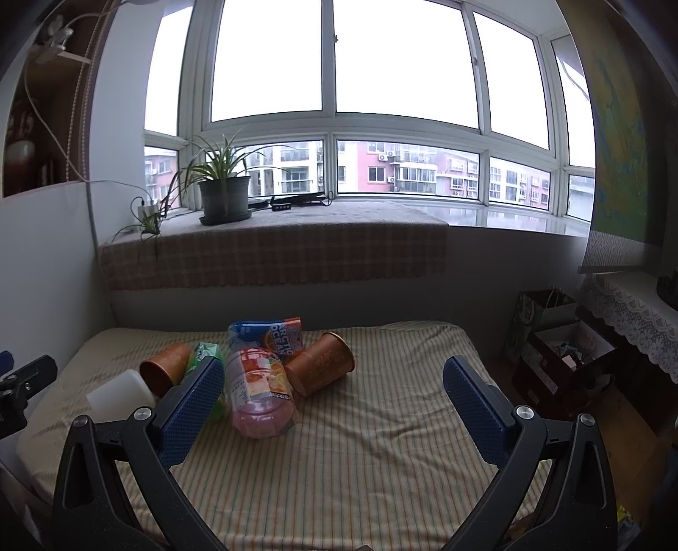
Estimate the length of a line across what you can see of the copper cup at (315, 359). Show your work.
Real size ≈ 5.8 cm
Opposite edges: (308, 347), (330, 382)
Size in pixels = √((330 − 308)² + (382 − 347)²) = 41 px
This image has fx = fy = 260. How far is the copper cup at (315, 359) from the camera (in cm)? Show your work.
Distance from the camera = focal length × real size ÷ size in pixels = 260 × 5.8 ÷ 41 = 36.8 cm
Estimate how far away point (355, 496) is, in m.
0.20
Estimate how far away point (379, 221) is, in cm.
55.4
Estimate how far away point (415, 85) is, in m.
1.06
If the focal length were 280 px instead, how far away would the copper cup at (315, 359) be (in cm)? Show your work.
Distance from the camera = focal length × real size ÷ size in pixels = 280 × 5.8 ÷ 41 = 39.6 cm
